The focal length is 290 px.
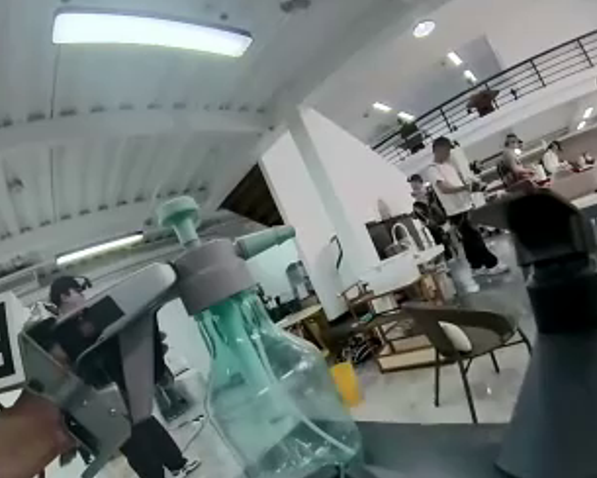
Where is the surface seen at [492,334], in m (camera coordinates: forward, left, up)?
(1.098, -0.862, -0.386)

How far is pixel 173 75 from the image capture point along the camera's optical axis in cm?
237.1

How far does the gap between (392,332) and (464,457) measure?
2.744 meters

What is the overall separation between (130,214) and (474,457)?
14.615 ft

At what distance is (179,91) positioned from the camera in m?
2.575

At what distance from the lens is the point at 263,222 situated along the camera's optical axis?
539.0 centimetres

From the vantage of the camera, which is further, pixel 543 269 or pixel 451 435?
pixel 451 435

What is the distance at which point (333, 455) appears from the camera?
0.233 m

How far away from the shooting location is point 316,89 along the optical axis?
2946 mm

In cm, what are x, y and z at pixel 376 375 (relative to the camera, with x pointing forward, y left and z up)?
(227.1, -66.3, -114.4)

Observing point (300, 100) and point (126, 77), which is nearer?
point (126, 77)

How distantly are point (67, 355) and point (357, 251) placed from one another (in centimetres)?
288.1

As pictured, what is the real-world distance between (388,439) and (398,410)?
161.3 centimetres

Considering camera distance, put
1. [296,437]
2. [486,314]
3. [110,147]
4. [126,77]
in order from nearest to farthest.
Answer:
[296,437] < [486,314] < [126,77] < [110,147]

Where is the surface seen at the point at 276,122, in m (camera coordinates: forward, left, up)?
(3.371, 0.249, 1.301)

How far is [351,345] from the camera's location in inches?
111.82

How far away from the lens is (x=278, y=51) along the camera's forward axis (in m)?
2.632

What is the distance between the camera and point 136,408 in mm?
220

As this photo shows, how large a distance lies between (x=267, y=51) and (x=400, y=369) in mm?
2957

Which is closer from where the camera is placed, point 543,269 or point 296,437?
point 543,269

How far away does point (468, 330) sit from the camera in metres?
1.169

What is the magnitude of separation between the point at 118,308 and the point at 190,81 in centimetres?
283.9

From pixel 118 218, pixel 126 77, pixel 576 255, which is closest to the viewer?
pixel 576 255
